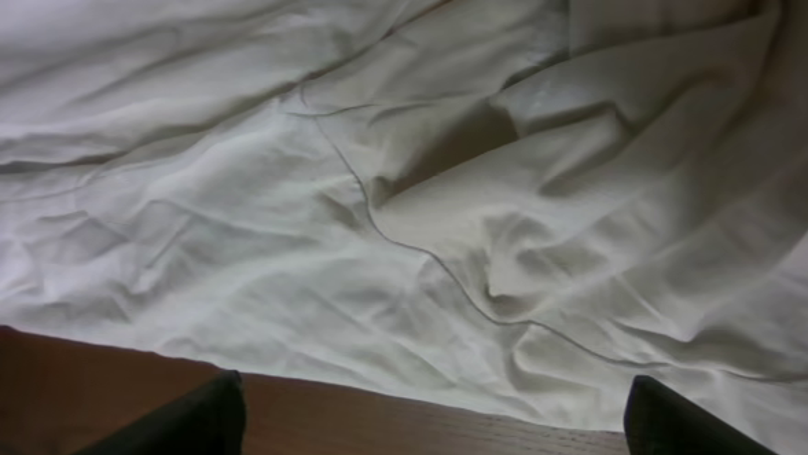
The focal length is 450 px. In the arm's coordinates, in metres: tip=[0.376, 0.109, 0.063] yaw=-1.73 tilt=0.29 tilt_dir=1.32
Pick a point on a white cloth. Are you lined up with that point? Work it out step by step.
White cloth: pixel (481, 205)
Spot straight below the gripper: (480, 300)
Error right in the image ~ 0.000 m
Error up in the image ~ 0.031 m
Image right, in the arm's axes = (cos(yaw), sin(yaw)) = (cos(-1.73), sin(-1.73)) = (-0.159, -0.987)
Image up, in the arm's axes = (-sin(yaw), cos(yaw)) = (0.987, -0.159)
Move = error right * image right + error up * image up = 0.000 * (-0.159, -0.987) + 0.031 * (0.987, -0.159) = (0.031, -0.005) m
Target = tip + move = (0.376, 0.109) + (0.031, -0.005) = (0.407, 0.104) m
Distance to move = sqrt(0.031**2 + (-0.005)**2) = 0.031 m
Lined up (within 0.02 m)? 0.031 >= 0.02, so no
